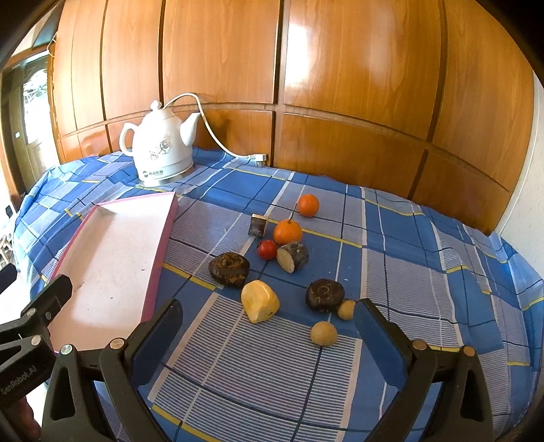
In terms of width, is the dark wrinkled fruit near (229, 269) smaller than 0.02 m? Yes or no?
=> no
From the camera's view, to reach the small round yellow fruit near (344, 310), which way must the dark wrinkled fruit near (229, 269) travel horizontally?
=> right
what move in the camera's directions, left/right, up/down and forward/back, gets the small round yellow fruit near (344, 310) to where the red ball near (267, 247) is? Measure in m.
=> left by 0.084, up by 0.066 and forward by 0.062
